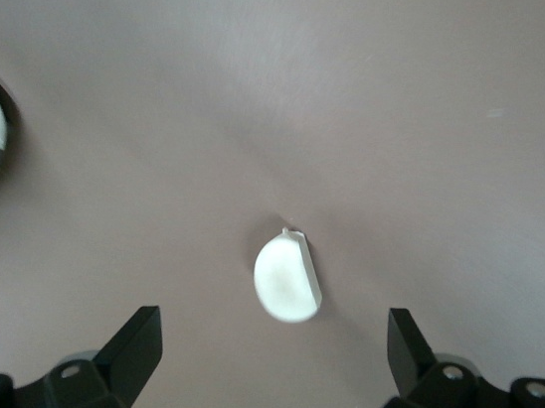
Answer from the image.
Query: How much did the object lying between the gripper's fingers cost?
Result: The photo doesn't show what it cost, so I can't tell.
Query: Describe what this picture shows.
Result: A rounded white object with one flat side rests on a plain pale grey surface, with two black gripper fingers at the bottom and part of a dark-edged object at the left edge.
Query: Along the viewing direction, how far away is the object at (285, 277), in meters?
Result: 0.28 meters
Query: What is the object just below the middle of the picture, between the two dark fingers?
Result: A smooth, rounded white object
